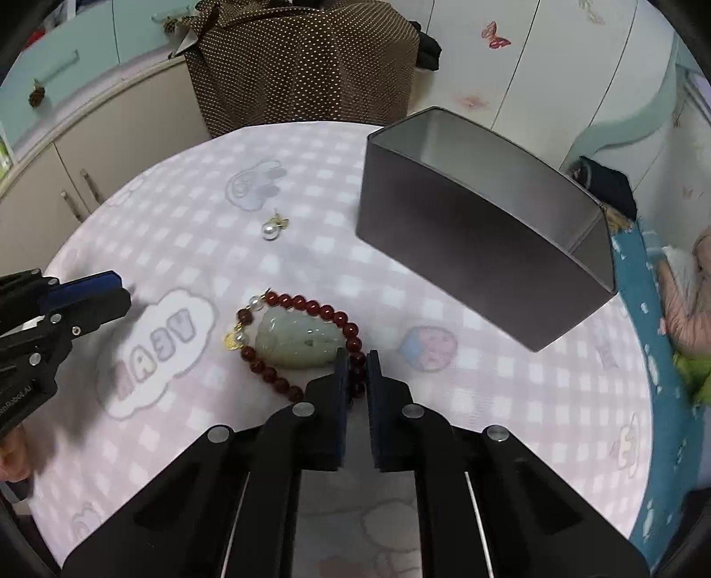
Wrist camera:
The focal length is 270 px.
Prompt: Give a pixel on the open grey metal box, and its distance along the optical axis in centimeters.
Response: (x=480, y=249), 11.9 cm

